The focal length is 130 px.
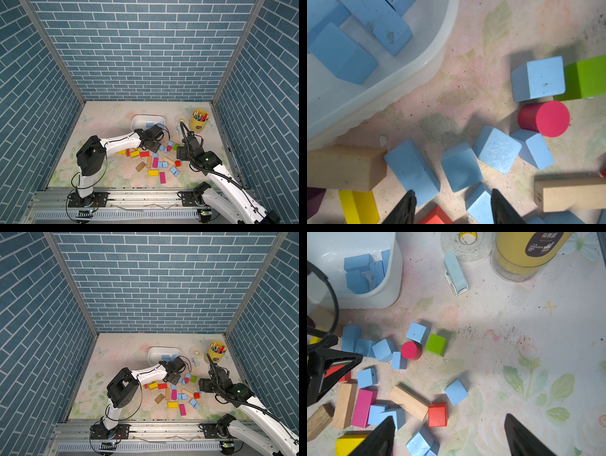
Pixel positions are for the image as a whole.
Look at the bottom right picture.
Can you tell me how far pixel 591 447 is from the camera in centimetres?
22.1

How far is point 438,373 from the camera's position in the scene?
0.797 feet

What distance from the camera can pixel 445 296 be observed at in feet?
0.907

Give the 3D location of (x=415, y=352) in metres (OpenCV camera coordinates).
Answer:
(-0.074, 0.015, 0.221)

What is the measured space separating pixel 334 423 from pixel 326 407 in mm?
35

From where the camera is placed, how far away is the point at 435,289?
0.280 m

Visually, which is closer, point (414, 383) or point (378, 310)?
point (414, 383)

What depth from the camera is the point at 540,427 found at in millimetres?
226

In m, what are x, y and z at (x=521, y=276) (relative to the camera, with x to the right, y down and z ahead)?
(0.123, -0.121, 0.259)

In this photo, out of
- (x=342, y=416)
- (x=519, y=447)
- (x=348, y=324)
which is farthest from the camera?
(x=348, y=324)

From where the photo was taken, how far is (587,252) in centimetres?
29.4

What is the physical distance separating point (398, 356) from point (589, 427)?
347mm

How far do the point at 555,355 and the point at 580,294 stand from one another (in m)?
0.130

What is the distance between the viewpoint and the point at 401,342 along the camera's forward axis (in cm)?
25.6

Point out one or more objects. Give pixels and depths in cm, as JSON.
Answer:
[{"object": "red cube", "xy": [437, 414], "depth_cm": 20.1}]

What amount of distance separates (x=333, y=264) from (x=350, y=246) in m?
0.057

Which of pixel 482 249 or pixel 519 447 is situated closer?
pixel 519 447

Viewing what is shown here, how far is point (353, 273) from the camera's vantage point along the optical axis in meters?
0.254
